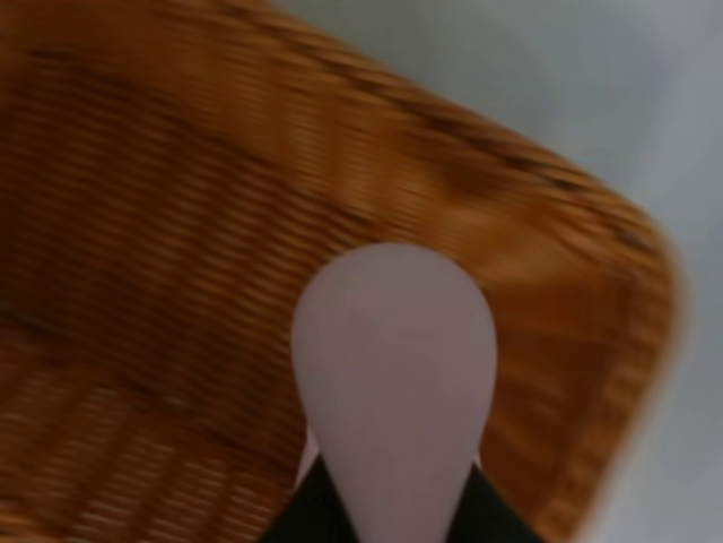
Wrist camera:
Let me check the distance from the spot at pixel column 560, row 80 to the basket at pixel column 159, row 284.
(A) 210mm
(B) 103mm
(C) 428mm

A

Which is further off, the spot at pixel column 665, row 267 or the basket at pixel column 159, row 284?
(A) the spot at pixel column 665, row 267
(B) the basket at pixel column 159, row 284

B

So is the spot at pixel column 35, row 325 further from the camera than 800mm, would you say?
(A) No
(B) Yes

A

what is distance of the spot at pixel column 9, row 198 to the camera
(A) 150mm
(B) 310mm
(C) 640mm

B

